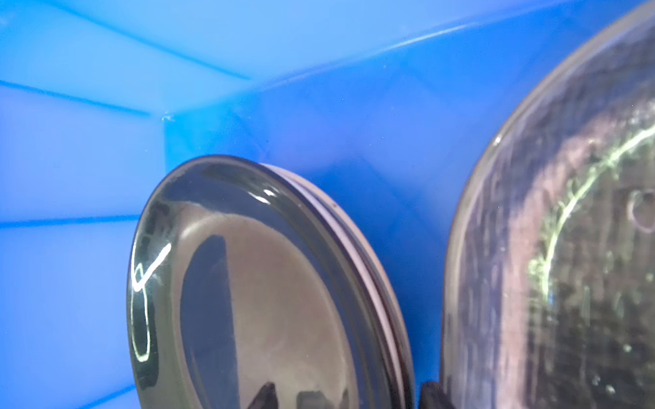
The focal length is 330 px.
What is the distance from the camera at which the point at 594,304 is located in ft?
0.243

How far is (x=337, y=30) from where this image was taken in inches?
4.52

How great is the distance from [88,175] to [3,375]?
0.315ft

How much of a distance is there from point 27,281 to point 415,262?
7.34 inches

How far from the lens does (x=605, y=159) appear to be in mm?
67

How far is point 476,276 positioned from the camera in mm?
81

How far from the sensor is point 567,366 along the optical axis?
0.079 m

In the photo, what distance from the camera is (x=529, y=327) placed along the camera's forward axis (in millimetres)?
79

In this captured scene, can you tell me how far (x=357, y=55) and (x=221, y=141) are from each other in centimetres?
9.3

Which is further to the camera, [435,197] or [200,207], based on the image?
[200,207]

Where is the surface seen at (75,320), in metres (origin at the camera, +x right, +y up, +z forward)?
(-0.134, -0.059, 0.184)

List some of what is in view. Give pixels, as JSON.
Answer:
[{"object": "black plate", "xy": [262, 292]}]

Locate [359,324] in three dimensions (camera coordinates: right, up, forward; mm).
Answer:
(9, -32, 92)

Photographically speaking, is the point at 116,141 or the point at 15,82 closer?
the point at 15,82

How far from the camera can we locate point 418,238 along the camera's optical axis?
121 mm

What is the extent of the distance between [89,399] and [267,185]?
6.79 inches

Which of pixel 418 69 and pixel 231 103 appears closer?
pixel 418 69

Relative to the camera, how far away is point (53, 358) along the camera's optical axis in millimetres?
176
